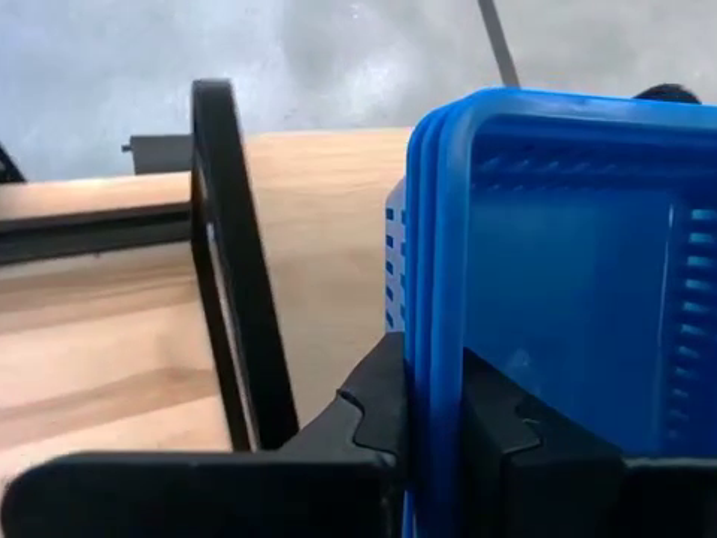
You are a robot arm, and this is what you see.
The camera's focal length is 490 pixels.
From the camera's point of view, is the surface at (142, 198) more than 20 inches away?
No

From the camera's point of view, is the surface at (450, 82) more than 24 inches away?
Yes

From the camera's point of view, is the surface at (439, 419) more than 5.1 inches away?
No

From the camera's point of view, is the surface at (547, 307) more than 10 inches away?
No

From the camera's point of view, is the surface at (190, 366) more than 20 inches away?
No

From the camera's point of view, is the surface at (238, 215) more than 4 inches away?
Yes

